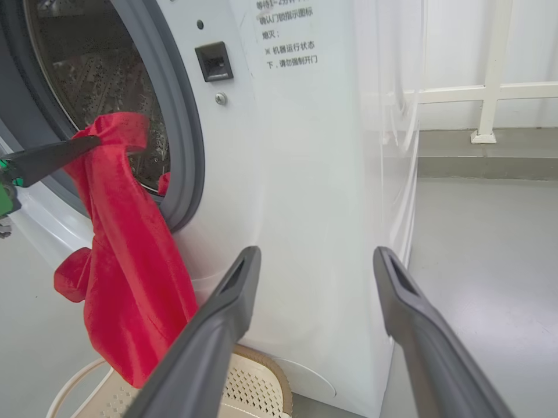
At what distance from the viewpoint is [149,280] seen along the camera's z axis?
294 mm

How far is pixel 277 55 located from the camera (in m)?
0.153

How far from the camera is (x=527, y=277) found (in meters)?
0.506

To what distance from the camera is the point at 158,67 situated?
0.695 ft

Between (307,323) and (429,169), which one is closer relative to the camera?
(307,323)

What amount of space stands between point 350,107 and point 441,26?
1.013 metres

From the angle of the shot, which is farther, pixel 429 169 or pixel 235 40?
pixel 429 169

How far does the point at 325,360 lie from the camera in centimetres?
30.7

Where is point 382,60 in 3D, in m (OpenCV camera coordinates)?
(0.064, -0.093, 0.178)

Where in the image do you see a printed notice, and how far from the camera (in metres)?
[288,40], 0.147 metres

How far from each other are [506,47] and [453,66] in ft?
0.547

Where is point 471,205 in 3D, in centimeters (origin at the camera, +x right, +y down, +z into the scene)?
(52.7, -1.1, 73.3)

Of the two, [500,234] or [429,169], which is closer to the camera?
[500,234]

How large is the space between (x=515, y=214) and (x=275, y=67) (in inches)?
31.54

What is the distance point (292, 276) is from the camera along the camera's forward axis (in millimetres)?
248

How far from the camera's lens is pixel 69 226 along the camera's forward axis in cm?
44.0

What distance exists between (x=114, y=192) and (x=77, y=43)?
376mm

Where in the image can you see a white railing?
[517, 87]

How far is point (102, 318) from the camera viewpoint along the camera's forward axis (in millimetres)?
305
